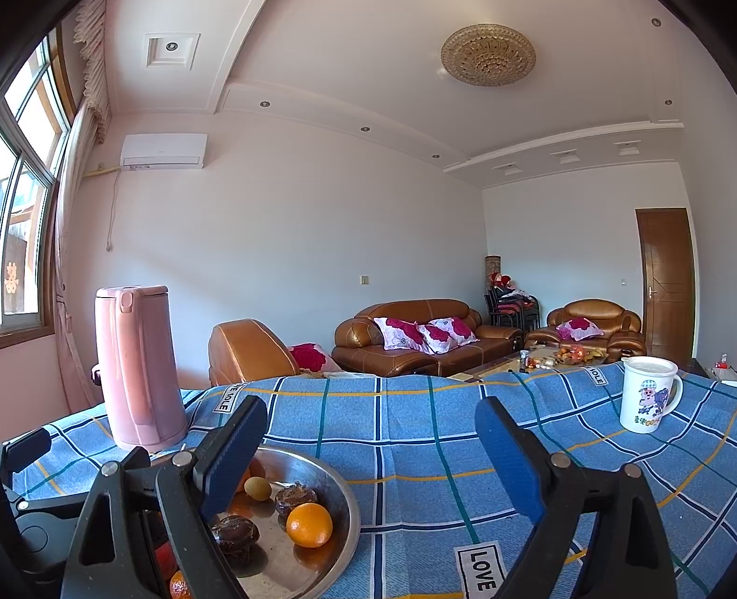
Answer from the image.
Estimate the distance between the camera and the spot at pixel 424,120. [metres] Use a full sentence. Answer: The spot at pixel 424,120 lies at roughly 2.74 m from the camera.
Looking at this photo, what's the depth of the orange at 310,524? [metres] Use a full sentence. Answer: The orange at 310,524 is at a depth of 0.16 m.
what is distance of the spot at pixel 313,487 to the camera
[metres] Use a full sentence. Answer: The spot at pixel 313,487 lies at roughly 0.23 m from the camera.
Can you tell how far the spot at pixel 561,444 is from the camera? [metres] Use a full sentence. Answer: The image puts the spot at pixel 561,444 at a depth of 0.27 m.
